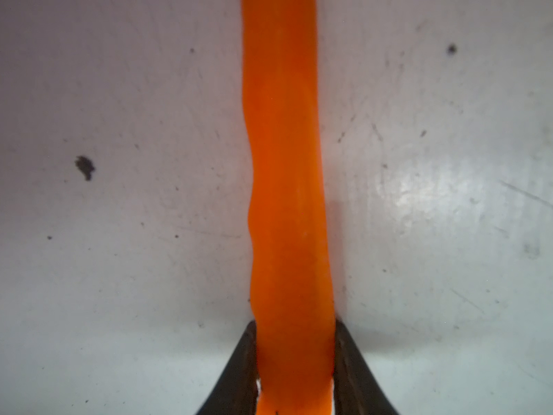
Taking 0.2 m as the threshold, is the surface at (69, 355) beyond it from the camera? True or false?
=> false
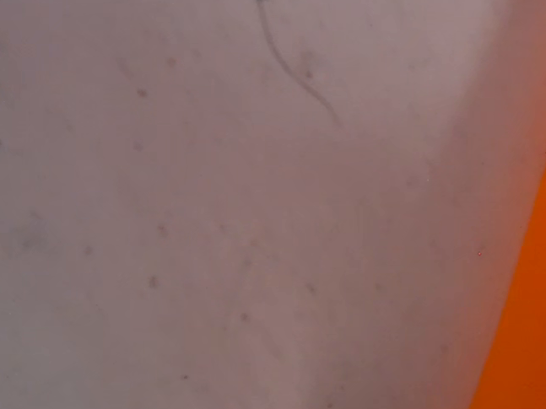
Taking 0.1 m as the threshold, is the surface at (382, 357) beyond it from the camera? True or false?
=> false
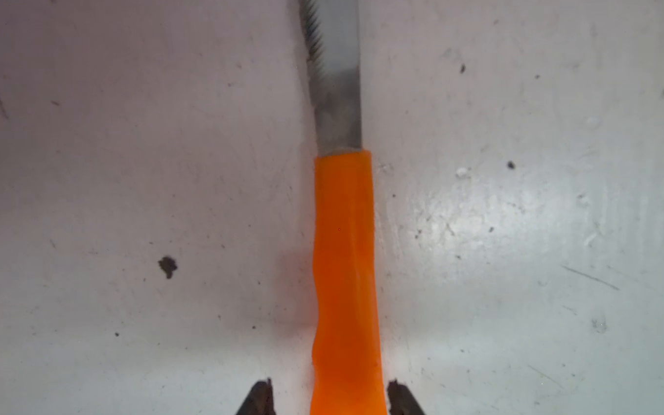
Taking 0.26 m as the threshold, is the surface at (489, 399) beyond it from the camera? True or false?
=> false
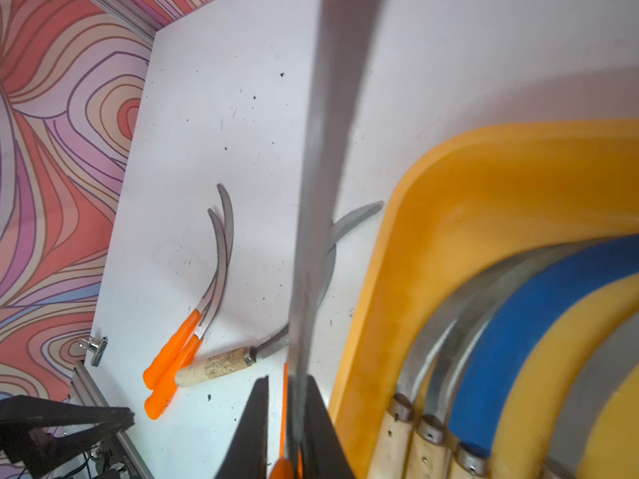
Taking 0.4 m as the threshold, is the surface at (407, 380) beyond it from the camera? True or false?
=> false
